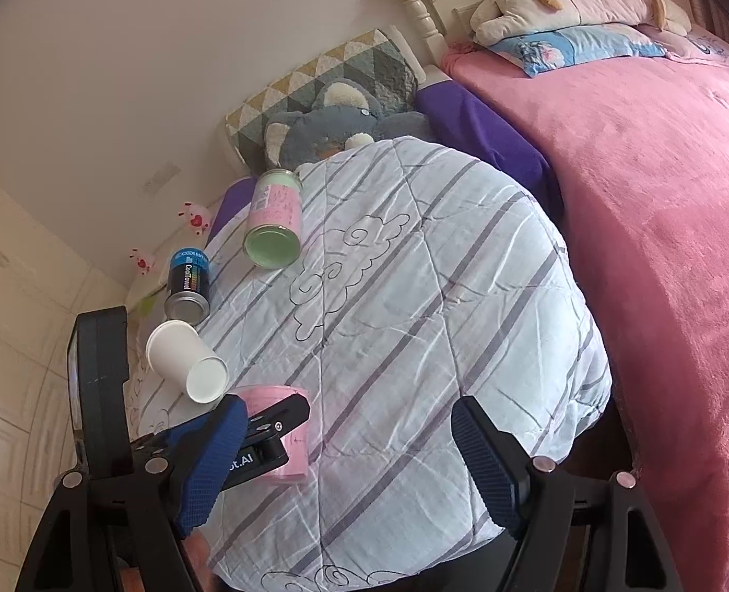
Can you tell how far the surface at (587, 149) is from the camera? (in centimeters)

Roughly 43.1 centimeters from the viewpoint.

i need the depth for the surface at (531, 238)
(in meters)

It's about 0.232 meters away.

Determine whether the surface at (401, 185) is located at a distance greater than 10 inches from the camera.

yes

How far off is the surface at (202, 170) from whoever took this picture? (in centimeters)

124.3 centimeters from the camera.

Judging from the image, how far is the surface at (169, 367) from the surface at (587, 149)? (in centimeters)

roughly 70.6 centimeters

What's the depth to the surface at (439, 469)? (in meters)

It's roughly 0.171 meters from the lens.

